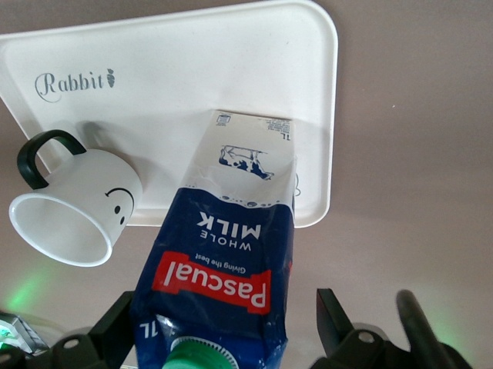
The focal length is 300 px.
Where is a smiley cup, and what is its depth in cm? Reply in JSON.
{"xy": [85, 211], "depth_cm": 25.2}
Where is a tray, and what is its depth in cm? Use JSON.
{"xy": [193, 69], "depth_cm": 25.2}
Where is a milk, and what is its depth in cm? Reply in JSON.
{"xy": [231, 231], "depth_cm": 16.1}
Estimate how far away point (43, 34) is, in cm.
25.0
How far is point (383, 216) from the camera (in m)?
0.324
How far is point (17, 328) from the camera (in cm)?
64.3
